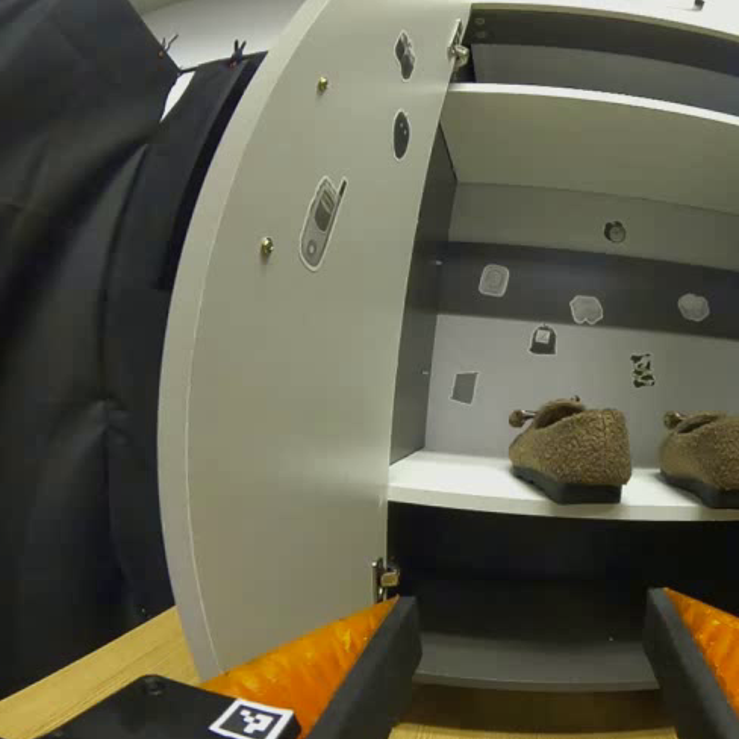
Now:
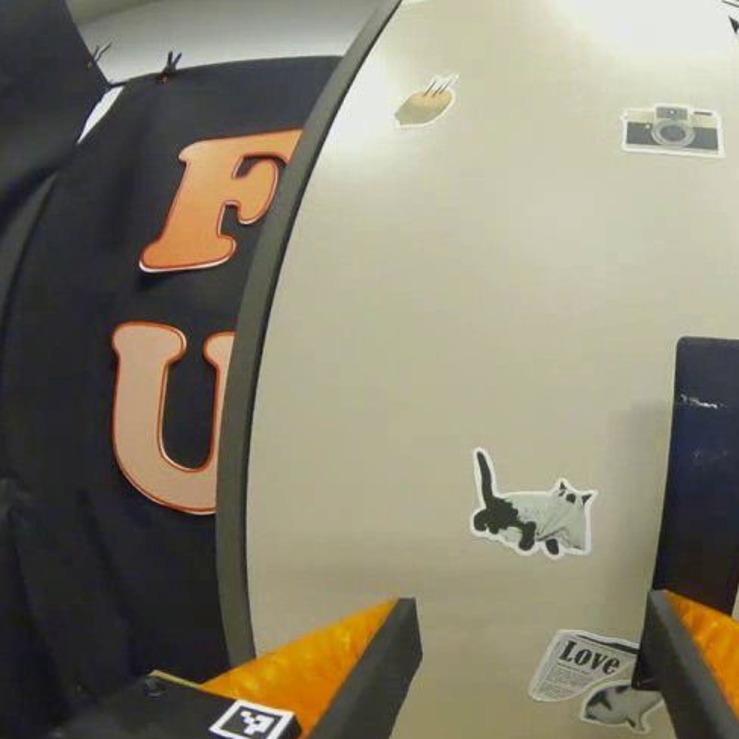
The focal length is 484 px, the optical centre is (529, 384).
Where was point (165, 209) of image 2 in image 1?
hidden
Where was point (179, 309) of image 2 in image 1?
hidden
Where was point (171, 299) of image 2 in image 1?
hidden
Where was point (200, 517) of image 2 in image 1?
hidden
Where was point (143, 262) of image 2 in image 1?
hidden
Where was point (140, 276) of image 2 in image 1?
hidden
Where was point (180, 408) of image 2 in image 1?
hidden
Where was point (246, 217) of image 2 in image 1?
hidden
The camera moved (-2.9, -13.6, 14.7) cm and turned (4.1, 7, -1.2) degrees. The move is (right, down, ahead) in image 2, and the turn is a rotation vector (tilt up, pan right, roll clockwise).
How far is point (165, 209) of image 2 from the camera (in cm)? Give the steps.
Match in image 1: hidden, so can't triangulate
Estimated depth ≈ 61.1 cm
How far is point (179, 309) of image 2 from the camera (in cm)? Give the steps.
Match in image 1: hidden, so can't triangulate
Estimated depth ≈ 62.2 cm
